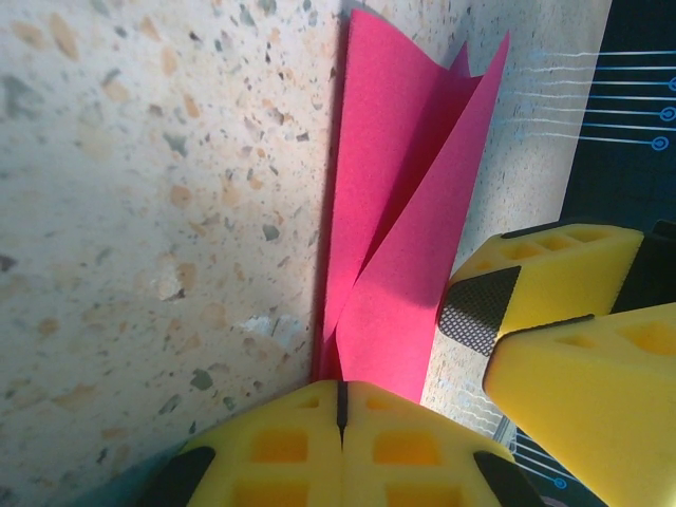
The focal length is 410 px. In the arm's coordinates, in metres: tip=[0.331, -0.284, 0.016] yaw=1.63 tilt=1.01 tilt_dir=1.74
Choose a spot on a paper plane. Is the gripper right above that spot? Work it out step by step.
Paper plane: pixel (401, 243)
Spot straight below the gripper: (315, 391)
Gap right in the picture ≈ 0.029 m
Gap up in the picture ≈ 0.029 m
Picture right, in the arm's axes = (cos(yaw), sin(yaw)) = (cos(1.63), sin(1.63)) = (-0.059, 0.998)
Picture up, in the arm's axes = (-sin(yaw), cos(yaw)) = (-0.998, -0.059)
Move = gap right × picture right + gap up × picture up = 0.029 × (-0.059, 0.998) + 0.029 × (-0.998, -0.059) = (-0.031, 0.027) m
Target = tip + move = (0.331, -0.284) + (-0.031, 0.027) = (0.300, -0.257) m
Distance to move = √((-0.031)² + 0.027²) = 0.041 m
Lined up (within 0.02 m)? 0.041 ≥ 0.02, so no
